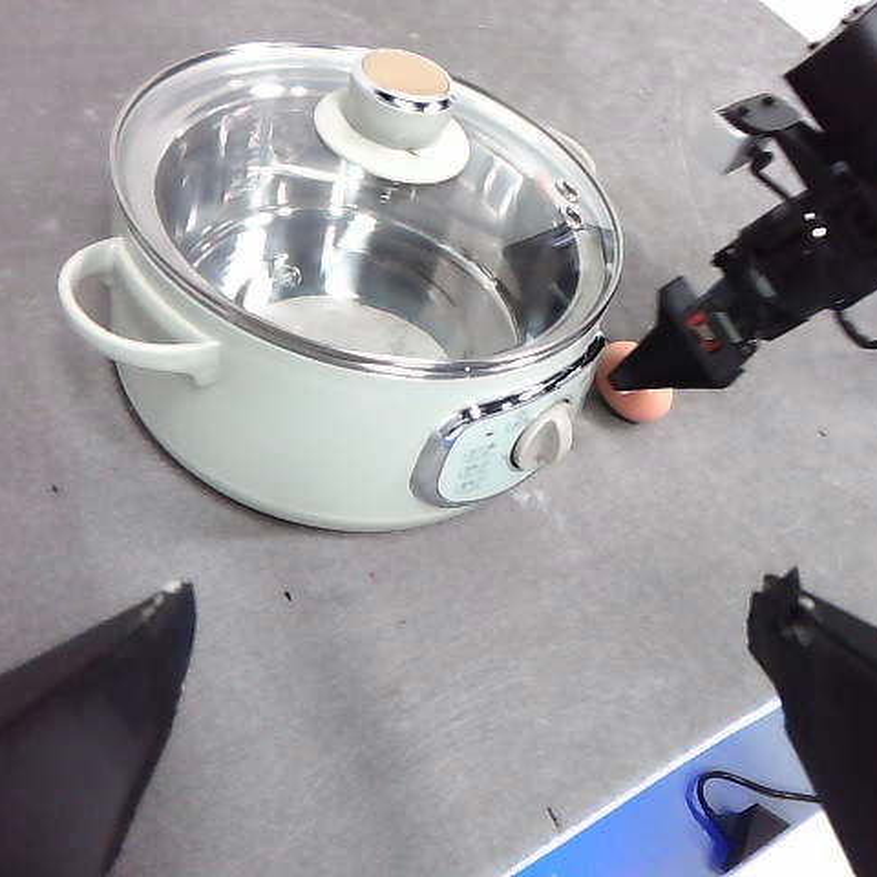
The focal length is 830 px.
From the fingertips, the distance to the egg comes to 41 cm.
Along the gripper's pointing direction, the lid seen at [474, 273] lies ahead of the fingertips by 40 cm.
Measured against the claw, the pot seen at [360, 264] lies left.
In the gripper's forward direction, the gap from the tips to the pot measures 40 cm.
